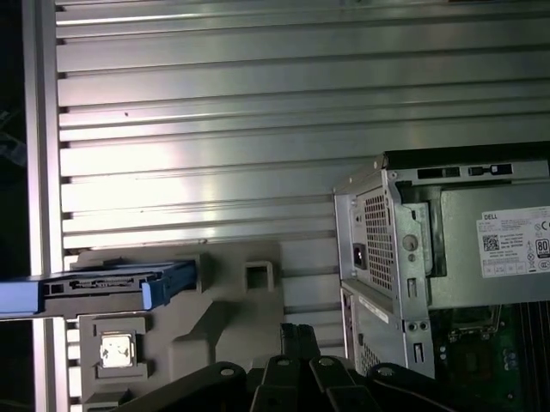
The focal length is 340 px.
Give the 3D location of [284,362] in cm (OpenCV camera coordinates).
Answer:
(0.3, 5.1, 11.4)

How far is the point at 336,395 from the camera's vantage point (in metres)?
0.090

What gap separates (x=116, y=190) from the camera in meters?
0.373

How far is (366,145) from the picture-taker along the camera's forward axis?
382 mm

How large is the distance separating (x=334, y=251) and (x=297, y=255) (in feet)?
0.134

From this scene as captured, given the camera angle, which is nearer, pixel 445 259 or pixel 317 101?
pixel 445 259

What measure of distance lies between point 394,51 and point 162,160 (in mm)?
291

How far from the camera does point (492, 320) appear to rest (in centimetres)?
34.7

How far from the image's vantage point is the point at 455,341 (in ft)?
1.148

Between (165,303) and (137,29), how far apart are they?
321mm

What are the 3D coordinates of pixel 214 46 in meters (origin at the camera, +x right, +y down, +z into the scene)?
(-0.069, -0.186, 0.384)

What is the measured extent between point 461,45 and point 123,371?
1.697 ft

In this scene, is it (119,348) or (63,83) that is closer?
(119,348)

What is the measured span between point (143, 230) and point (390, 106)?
0.309m

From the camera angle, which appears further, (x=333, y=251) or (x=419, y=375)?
(x=333, y=251)

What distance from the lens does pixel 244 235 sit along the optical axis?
0.373 metres

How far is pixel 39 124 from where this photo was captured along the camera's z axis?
37.5cm

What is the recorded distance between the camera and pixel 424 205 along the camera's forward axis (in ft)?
0.672

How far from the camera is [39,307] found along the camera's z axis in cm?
21.0

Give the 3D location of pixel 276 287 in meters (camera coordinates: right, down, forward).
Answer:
(0.001, 0.082, 0.364)

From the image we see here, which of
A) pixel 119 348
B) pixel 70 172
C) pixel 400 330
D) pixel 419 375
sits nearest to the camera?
pixel 419 375

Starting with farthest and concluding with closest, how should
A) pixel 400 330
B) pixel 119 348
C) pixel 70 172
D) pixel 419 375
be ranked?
pixel 70 172 → pixel 119 348 → pixel 400 330 → pixel 419 375

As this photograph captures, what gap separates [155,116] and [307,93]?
0.173 metres
